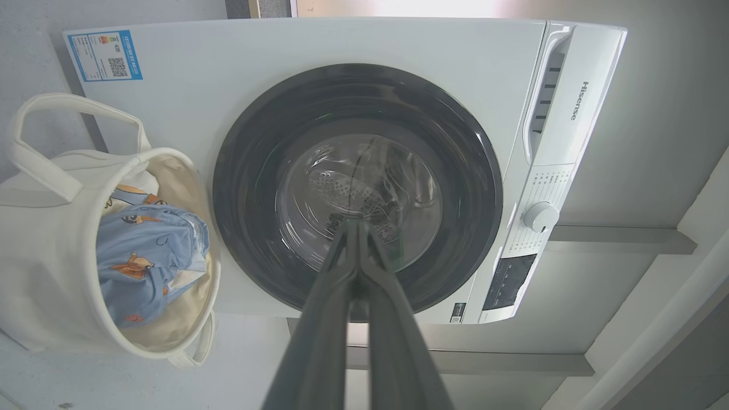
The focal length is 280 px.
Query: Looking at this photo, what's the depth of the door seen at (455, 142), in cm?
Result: 42.5 cm
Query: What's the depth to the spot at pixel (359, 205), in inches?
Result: 21.4 in
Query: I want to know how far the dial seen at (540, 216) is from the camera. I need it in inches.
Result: 19.3 in
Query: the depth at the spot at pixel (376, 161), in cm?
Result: 49.5 cm
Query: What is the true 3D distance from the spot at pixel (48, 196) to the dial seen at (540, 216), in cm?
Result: 68.6 cm
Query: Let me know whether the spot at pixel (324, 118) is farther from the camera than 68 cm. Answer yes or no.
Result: no
